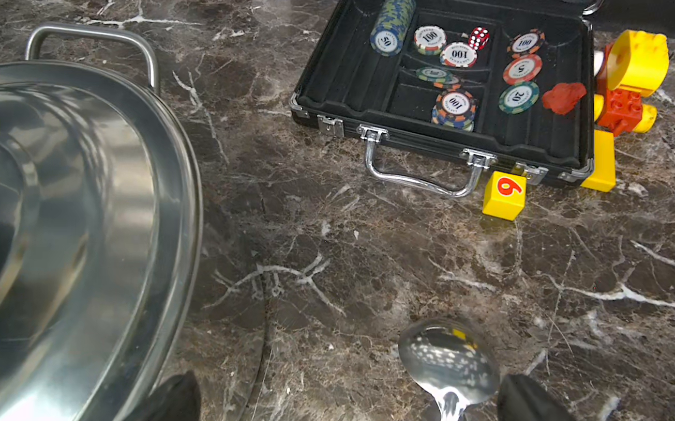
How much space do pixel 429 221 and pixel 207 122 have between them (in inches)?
10.38

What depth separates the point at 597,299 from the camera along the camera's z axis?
284 millimetres

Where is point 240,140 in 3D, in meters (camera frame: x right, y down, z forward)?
(-0.105, -0.072, 0.376)

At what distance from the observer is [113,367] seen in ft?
0.42

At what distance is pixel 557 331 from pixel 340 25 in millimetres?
366

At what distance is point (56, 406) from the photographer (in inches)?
4.84

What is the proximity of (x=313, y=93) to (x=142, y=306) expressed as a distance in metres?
0.28

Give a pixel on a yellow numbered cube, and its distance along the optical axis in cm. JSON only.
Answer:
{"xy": [505, 192], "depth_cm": 29.4}

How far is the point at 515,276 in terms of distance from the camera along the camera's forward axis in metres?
0.30

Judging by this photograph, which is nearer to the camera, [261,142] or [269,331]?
[269,331]

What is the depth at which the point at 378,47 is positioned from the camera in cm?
38.2

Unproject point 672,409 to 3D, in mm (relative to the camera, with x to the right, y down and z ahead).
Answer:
(240, 132, 251)

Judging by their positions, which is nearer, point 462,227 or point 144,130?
point 144,130

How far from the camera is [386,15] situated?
14.65 inches

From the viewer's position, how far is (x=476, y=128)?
0.33 meters

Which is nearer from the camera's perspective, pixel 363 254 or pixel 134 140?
pixel 134 140

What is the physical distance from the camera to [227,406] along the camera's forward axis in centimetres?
27.3

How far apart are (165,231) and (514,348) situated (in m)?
0.26
